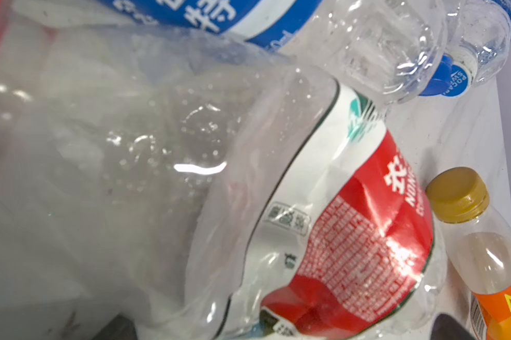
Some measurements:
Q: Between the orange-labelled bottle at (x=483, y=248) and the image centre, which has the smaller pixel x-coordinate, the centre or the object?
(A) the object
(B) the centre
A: B
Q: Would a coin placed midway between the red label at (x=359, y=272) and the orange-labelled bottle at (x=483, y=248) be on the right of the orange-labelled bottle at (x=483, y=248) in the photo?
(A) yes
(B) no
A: B
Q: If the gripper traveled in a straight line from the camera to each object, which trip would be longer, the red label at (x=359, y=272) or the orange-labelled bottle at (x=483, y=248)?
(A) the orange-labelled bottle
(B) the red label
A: A
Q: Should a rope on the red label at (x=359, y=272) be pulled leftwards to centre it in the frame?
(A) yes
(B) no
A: A
